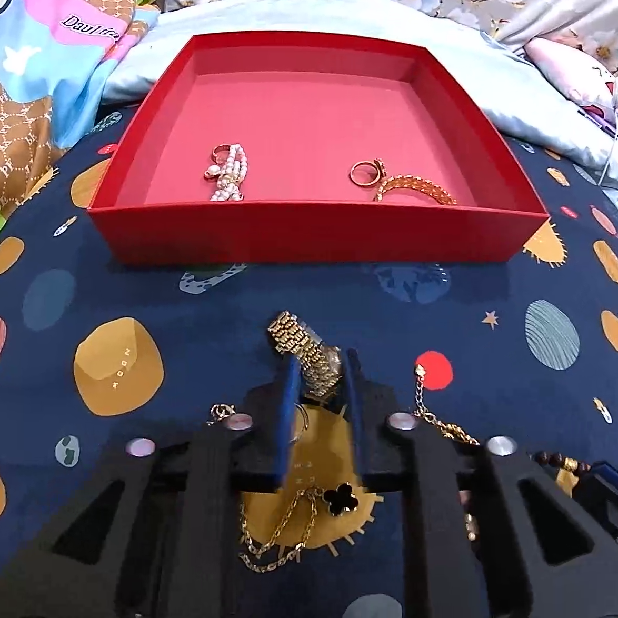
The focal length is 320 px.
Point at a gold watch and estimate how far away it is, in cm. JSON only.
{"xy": [306, 349], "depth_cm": 12.9}
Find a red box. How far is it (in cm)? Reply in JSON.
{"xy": [319, 233], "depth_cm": 14.6}
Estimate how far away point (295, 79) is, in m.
0.28
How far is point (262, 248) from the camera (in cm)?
15.1
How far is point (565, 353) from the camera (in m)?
0.15
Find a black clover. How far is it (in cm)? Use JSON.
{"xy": [341, 499], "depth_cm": 10.1}
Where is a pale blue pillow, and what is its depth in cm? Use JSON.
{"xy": [556, 108], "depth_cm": 46.9}
